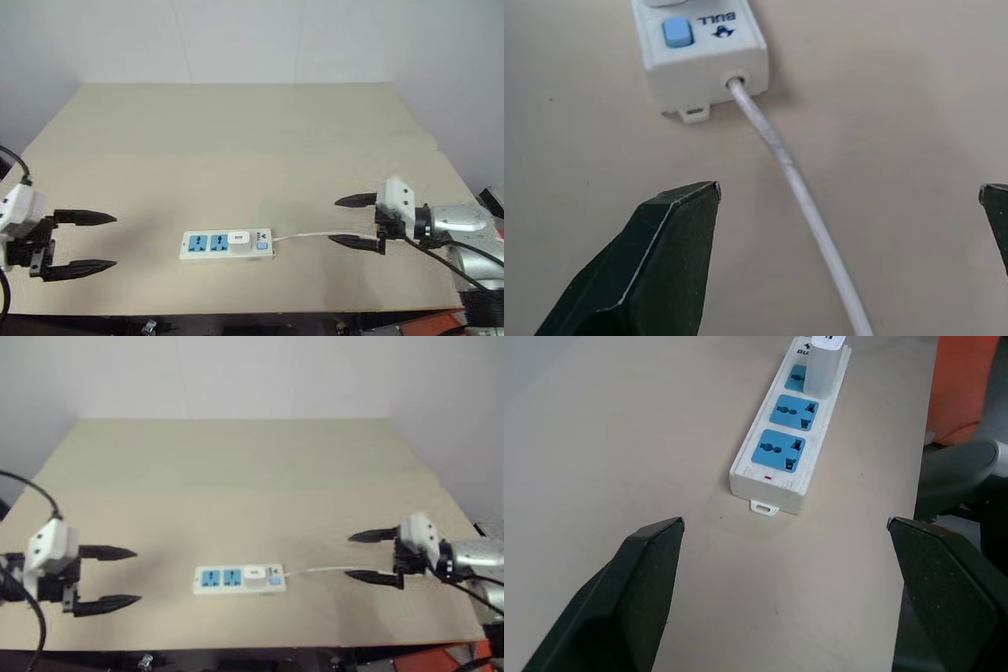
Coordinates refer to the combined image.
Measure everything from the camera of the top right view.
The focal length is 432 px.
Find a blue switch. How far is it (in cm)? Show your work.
Location: (676, 31)
Opposite edges: (662, 31), (692, 31)
Size in the image = 692 - 662 = 30 px
Physical size ~ 1.3 cm
Depth = focal length * physical size / size in the image = 432 * 1.3 / 30 = 18.7 cm
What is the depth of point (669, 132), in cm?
22.6
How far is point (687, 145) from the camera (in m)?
0.22
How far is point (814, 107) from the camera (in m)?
0.23
